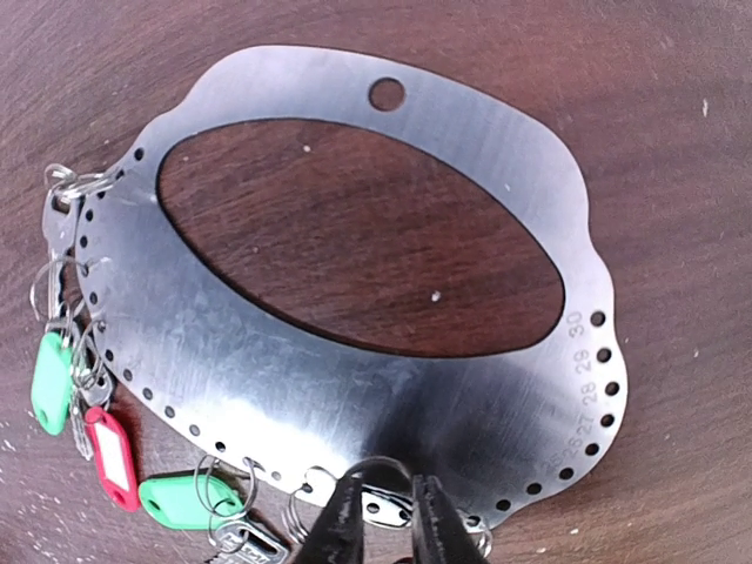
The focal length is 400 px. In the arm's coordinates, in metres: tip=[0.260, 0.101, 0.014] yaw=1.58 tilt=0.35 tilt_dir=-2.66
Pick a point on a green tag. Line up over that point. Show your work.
Green tag: at (53, 384)
Where the gripper would land: (390, 481)
Gap right in the image: about -0.127 m
Gap up in the image: about 0.014 m
Image right, in the arm's axes = (cos(yaw), sin(yaw)) = (cos(1.58), sin(1.58)) = (-0.009, 1.000)
Image up, in the arm's axes = (-sin(yaw), cos(yaw)) = (-1.000, -0.009)
Move = gap right * image right + gap up * image up = -0.127 * (-0.009, 1.000) + 0.014 * (-1.000, -0.009) = (-0.013, -0.127) m
New position = tip + move = (0.260, 0.101) + (-0.013, -0.127) = (0.247, -0.026) m
Distance to move = sqrt((-0.013)^2 + (-0.127)^2) = 0.128 m
Lined up to begin with (within 0.02 m)? 0.128 >= 0.02, so no
